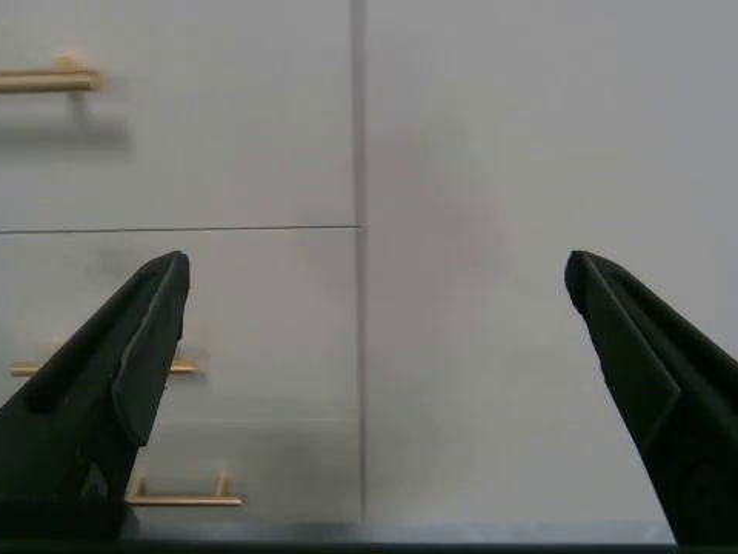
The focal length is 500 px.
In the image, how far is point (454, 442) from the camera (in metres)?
0.515

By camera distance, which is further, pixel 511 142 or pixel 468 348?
pixel 468 348

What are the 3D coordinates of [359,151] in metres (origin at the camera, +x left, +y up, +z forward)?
(0.006, 0.070, 0.280)

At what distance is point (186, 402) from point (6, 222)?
0.214 metres

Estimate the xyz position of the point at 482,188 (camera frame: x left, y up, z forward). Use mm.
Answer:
(-67, 53, 302)

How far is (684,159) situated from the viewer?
0.296 meters

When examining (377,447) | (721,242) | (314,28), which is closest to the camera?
(314,28)

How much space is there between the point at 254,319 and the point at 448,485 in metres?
0.348

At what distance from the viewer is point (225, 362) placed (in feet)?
1.322

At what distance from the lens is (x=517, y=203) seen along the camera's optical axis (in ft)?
1.020

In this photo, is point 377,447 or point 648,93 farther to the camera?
point 377,447

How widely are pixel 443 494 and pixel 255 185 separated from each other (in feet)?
1.542

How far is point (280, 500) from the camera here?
59.3cm

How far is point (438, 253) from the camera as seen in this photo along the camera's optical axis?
0.335 m

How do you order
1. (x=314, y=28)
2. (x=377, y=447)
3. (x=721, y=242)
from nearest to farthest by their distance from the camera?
1. (x=314, y=28)
2. (x=721, y=242)
3. (x=377, y=447)

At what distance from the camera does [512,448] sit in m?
0.530

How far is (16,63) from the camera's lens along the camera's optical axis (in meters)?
0.235

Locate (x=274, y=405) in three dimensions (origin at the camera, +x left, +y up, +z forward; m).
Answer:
(0.087, -0.117, 0.450)

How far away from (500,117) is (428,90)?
4.3 cm

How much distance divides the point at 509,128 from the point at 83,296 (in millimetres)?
304

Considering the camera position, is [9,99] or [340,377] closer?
[9,99]

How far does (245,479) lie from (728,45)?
551mm

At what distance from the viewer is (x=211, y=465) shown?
525 millimetres
